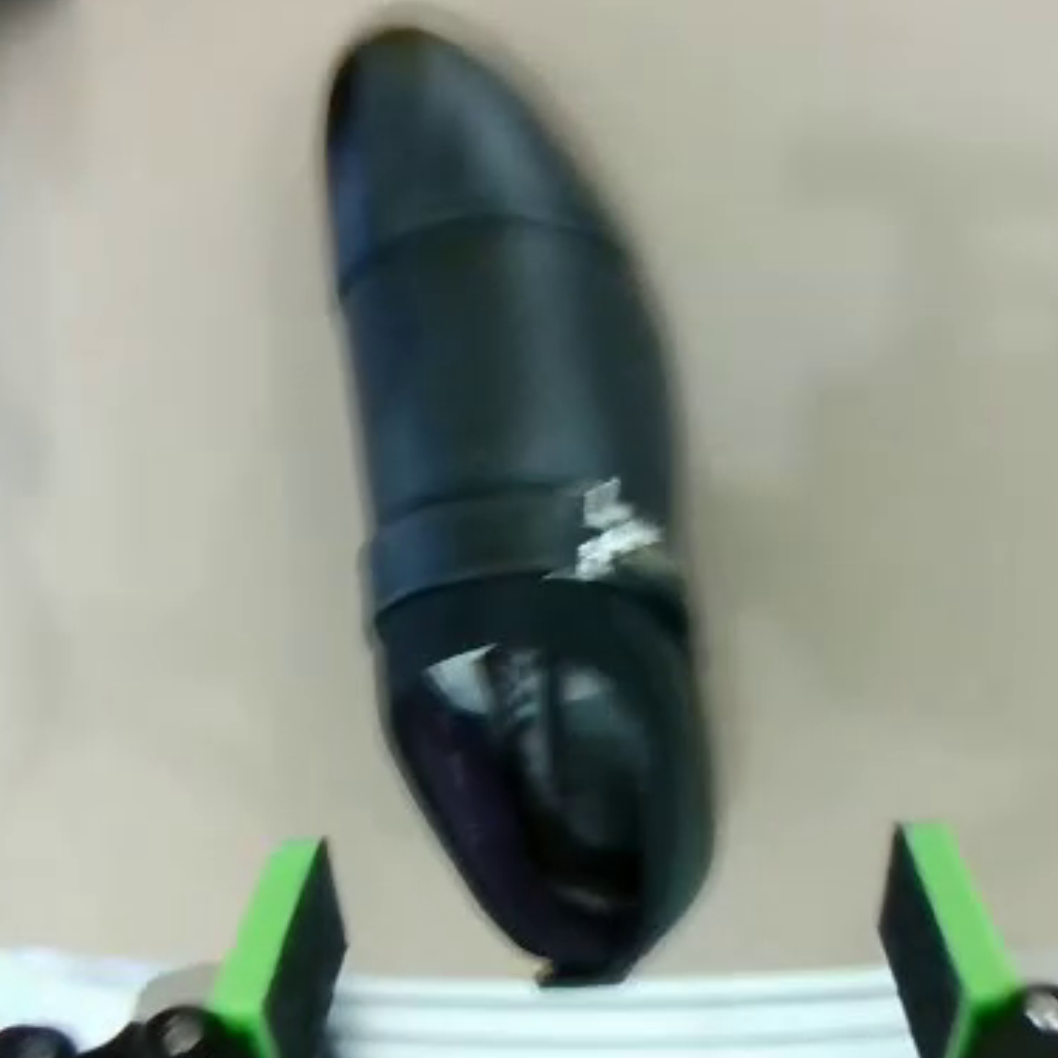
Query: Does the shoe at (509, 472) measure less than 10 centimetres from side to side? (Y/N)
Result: Y
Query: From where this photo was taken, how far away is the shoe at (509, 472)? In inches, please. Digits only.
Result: 9.5
